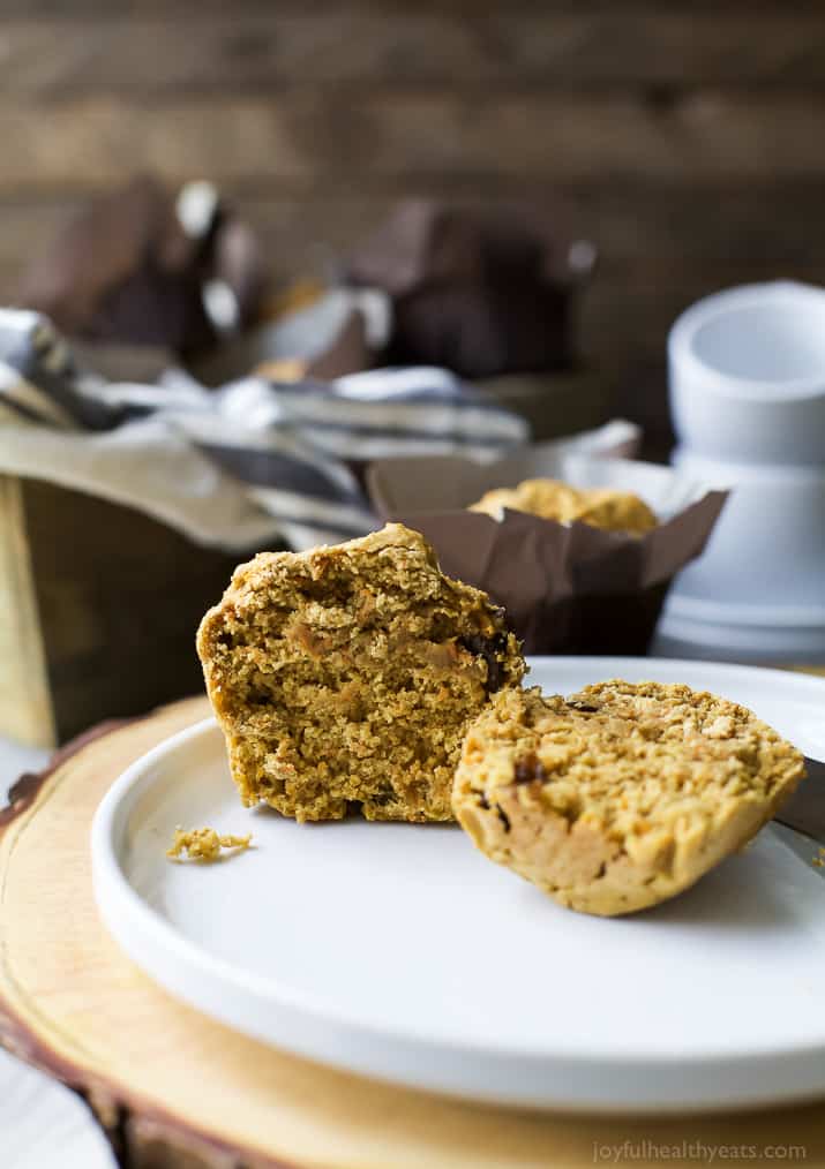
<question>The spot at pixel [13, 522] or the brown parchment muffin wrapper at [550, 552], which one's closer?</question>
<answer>The brown parchment muffin wrapper at [550, 552].</answer>
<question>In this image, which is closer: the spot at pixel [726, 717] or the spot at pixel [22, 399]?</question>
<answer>The spot at pixel [726, 717].</answer>
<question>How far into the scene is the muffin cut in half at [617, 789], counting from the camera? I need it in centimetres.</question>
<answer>38.3 cm.</answer>
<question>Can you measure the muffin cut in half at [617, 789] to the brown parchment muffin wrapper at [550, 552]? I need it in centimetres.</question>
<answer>11.9 cm.</answer>
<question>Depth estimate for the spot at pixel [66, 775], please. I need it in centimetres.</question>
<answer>47.2 cm.</answer>
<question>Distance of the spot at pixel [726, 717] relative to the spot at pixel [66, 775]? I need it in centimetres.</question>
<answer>16.5 cm.</answer>
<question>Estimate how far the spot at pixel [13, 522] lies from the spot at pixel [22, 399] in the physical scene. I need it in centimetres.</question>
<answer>3.8 cm.</answer>
